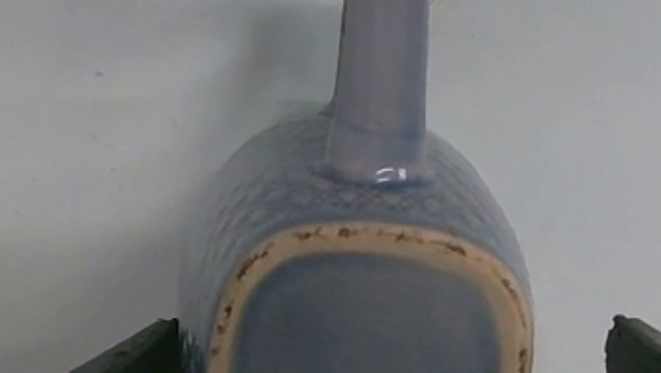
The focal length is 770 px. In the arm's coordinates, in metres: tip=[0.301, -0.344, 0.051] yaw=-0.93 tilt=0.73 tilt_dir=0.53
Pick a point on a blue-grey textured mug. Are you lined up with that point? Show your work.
Blue-grey textured mug: pixel (357, 336)
Spot straight below the gripper: (397, 335)
Offset right in the image ≈ -0.009 m
Offset up in the image ≈ 0.014 m
Image right, in the arm's axes = (cos(yaw), sin(yaw)) = (cos(-0.93), sin(-0.93)) = (0.598, -0.802)
Image up, in the arm's axes = (-sin(yaw), cos(yaw)) = (0.802, 0.598)
Move = offset right × image right + offset up × image up = -0.009 × (0.598, -0.802) + 0.014 × (0.802, 0.598) = (0.006, 0.016) m
Target = tip + move = (0.301, -0.344) + (0.006, 0.016) = (0.307, -0.328) m
Distance to move = √(0.006² + 0.016²) = 0.017 m
Lined up (within 0.02 m)? 0.017 < 0.02, so yes
